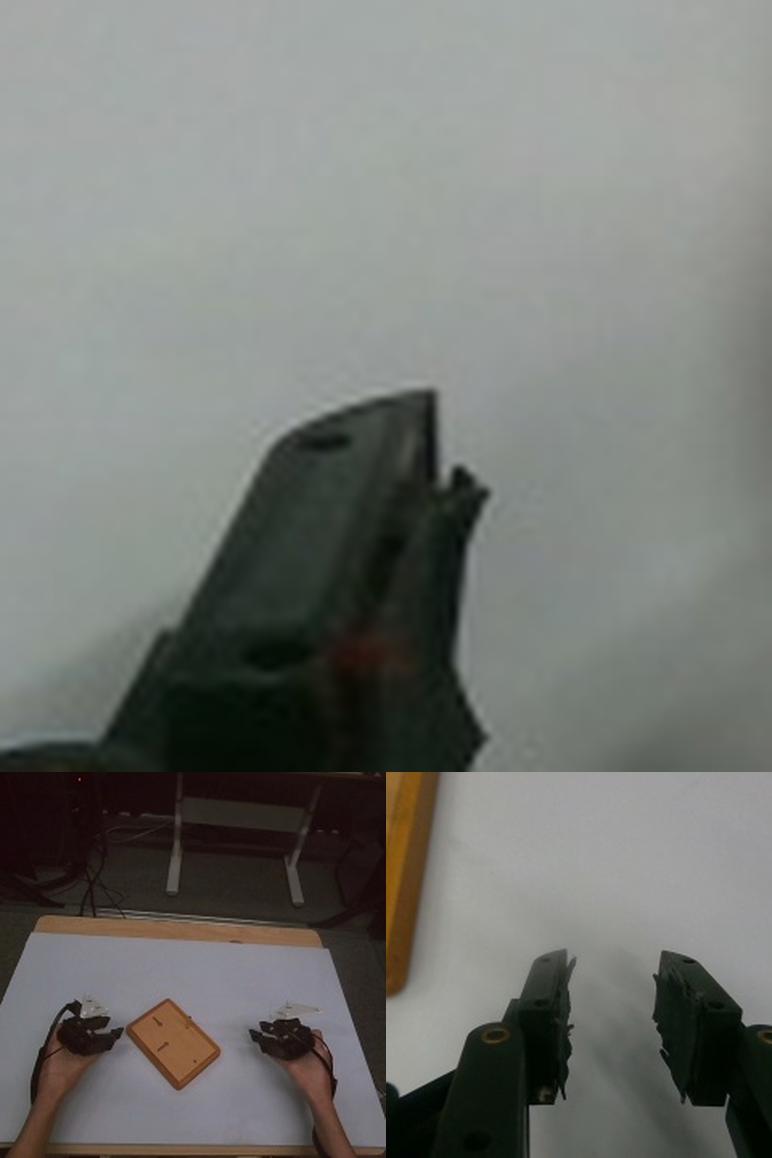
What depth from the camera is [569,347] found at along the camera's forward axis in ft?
0.478

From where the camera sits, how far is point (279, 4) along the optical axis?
169mm

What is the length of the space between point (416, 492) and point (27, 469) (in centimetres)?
6.2

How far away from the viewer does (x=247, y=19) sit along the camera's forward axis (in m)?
0.169

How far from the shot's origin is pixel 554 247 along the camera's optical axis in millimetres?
151

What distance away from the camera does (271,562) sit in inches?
3.29

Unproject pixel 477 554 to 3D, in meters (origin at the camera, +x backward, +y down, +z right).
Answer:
(-0.136, 0.014, 0.008)

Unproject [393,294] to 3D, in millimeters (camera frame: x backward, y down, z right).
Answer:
(-151, -8, 1)

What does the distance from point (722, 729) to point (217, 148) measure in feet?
0.239

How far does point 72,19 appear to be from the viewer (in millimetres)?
171

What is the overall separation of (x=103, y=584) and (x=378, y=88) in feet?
0.182

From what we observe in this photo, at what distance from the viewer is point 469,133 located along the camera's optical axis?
6.26 inches

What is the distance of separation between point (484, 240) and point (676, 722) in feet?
0.160

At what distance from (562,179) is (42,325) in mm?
49

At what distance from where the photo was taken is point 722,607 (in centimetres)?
13.2

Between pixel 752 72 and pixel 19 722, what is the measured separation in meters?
0.090

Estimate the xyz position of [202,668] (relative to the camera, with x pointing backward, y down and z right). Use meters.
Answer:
(-0.075, 0.013, -0.008)

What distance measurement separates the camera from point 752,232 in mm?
150
